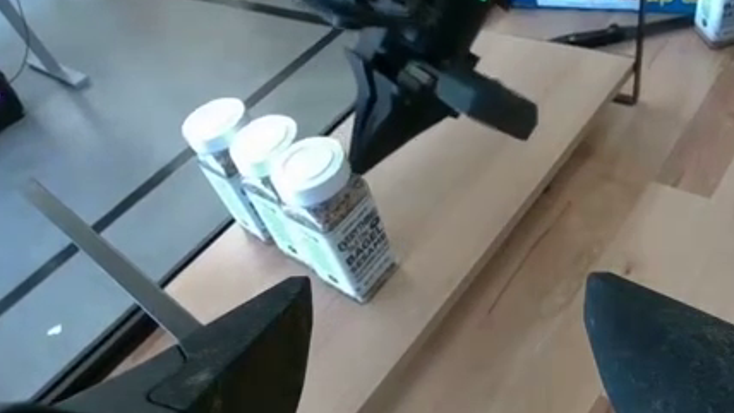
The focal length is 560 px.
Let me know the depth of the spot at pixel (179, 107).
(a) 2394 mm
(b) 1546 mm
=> (a)
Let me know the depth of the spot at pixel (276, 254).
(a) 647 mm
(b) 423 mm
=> (b)
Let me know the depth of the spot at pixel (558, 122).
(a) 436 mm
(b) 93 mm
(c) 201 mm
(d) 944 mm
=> (a)
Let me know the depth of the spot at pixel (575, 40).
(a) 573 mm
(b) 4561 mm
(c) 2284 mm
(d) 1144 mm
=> (a)
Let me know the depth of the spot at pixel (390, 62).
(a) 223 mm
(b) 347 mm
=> (b)
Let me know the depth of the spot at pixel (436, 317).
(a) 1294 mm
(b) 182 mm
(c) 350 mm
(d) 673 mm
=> (c)
